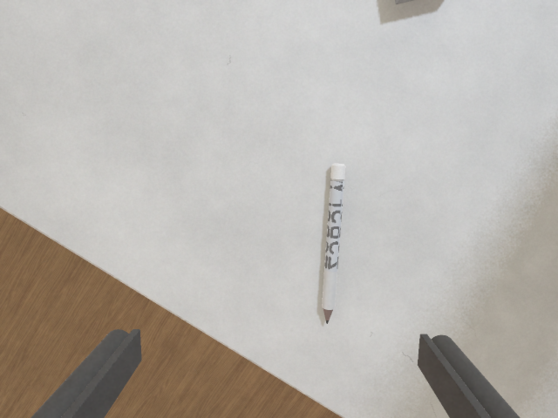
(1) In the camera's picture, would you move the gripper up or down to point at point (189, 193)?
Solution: Up
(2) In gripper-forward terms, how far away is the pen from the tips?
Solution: Roughly 3.8 inches
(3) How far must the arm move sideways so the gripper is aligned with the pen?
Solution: Right by 1.1 inches
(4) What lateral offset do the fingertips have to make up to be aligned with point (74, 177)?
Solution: Left by 4.3 inches
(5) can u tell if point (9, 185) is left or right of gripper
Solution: Left
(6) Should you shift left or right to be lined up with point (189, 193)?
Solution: Left
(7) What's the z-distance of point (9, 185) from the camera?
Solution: Roughly 7.8 inches
